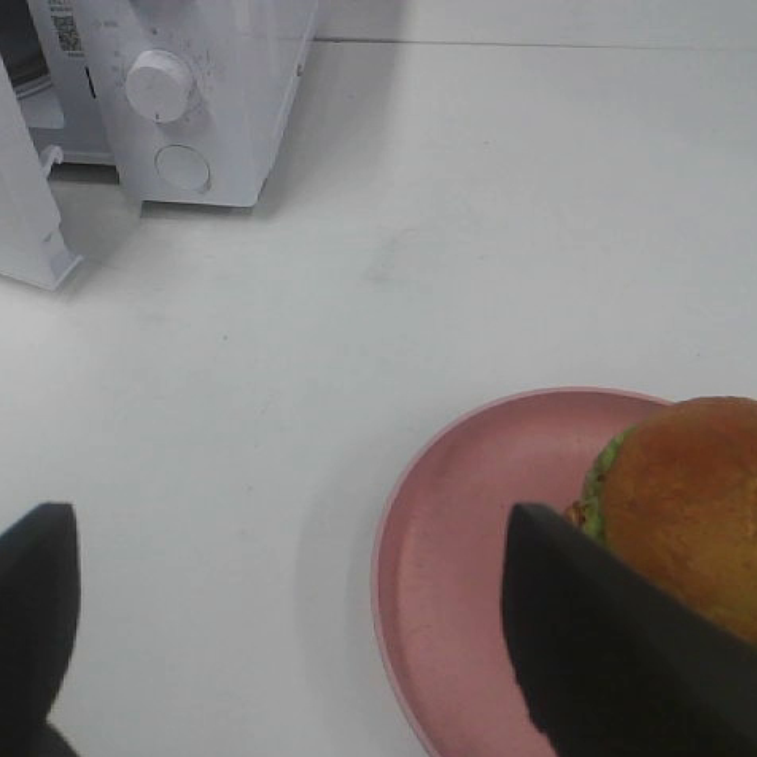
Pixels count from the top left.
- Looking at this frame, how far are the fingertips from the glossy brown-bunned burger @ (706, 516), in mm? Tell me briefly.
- Looks like 203 millimetres.
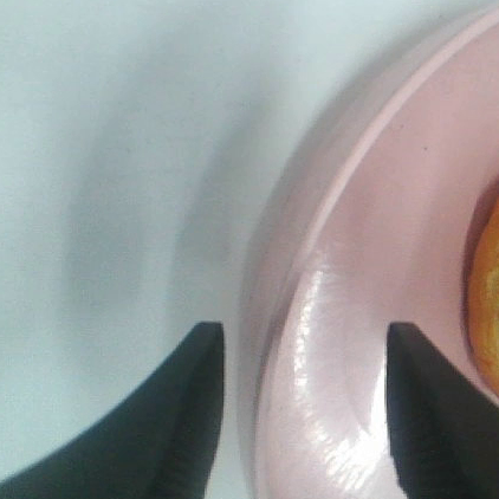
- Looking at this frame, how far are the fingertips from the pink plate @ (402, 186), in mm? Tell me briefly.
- Looks like 66 millimetres.
